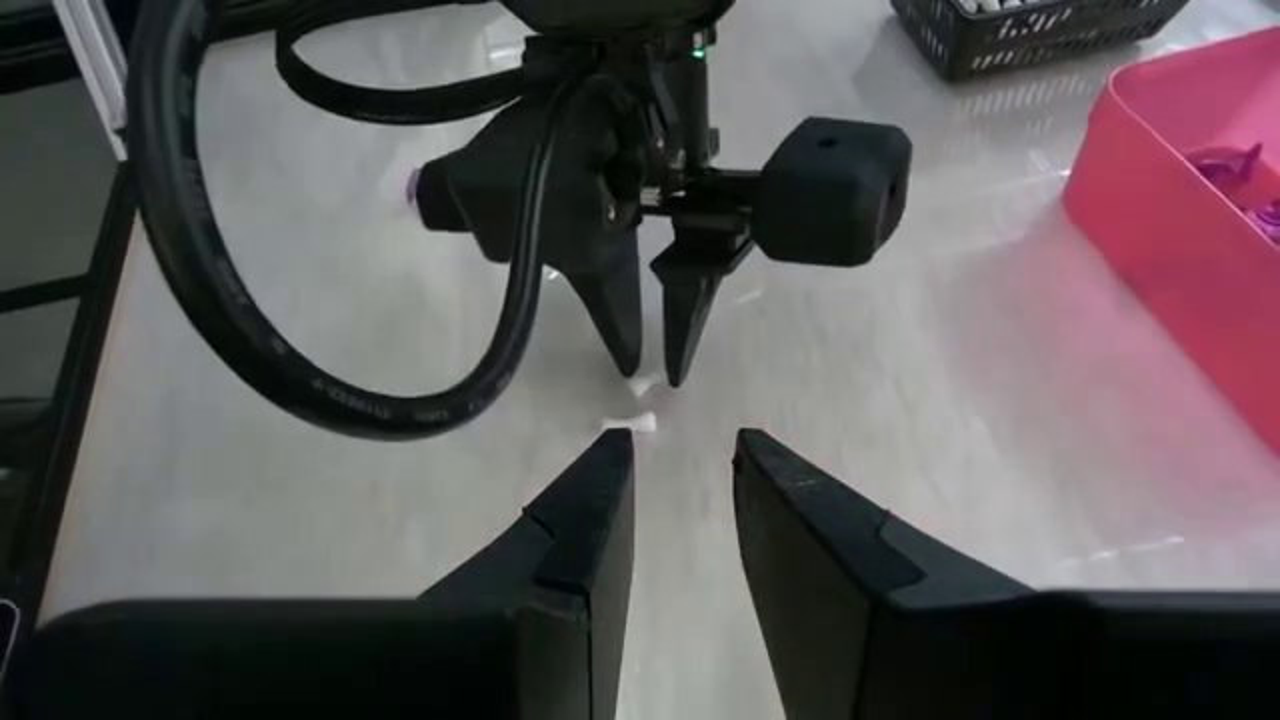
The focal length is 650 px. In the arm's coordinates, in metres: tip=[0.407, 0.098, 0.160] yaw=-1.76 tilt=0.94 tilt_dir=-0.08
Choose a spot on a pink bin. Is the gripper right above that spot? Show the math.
Pink bin: at (1189, 103)
Going straight down, the gripper lands at: (726, 640)
Gap right in the picture ≈ 0.235 m
Gap up in the picture ≈ 0.226 m
Picture right, in the arm's axes = (cos(yaw), sin(yaw)) = (cos(-1.76), sin(-1.76)) = (-0.188, -0.982)
Picture up, in the arm's axes = (-sin(yaw), cos(yaw)) = (0.982, -0.188)
Move = gap right × picture right + gap up × picture up = 0.235 × (-0.188, -0.982) + 0.226 × (0.982, -0.188) = (0.178, -0.273) m
New position = tip + move = (0.407, 0.098) + (0.178, -0.273) = (0.585, -0.175) m
Distance to move = √(0.178² + (-0.273)²) = 0.326 m
Lined up (within 0.02 m)? 0.326 ≥ 0.02, so no
